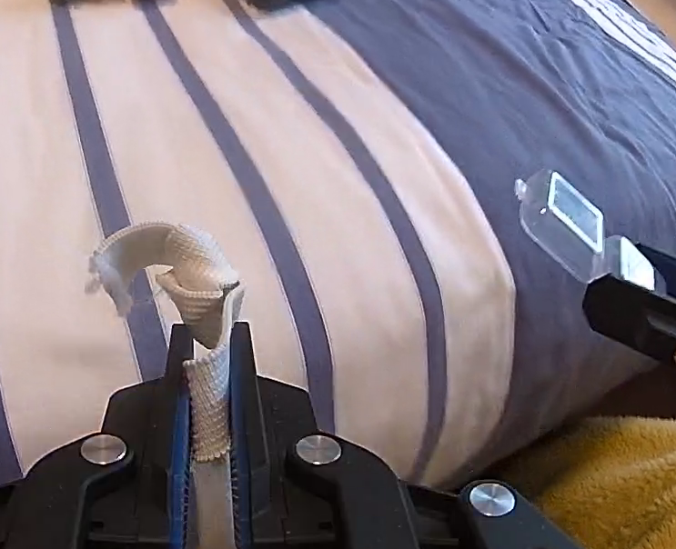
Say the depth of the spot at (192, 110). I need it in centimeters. ~22.8 centimetres
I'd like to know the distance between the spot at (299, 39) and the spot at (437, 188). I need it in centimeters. ~12.4 centimetres
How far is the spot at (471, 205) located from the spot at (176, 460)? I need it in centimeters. ~19.6 centimetres
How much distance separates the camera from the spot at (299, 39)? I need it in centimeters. ~29.4 centimetres
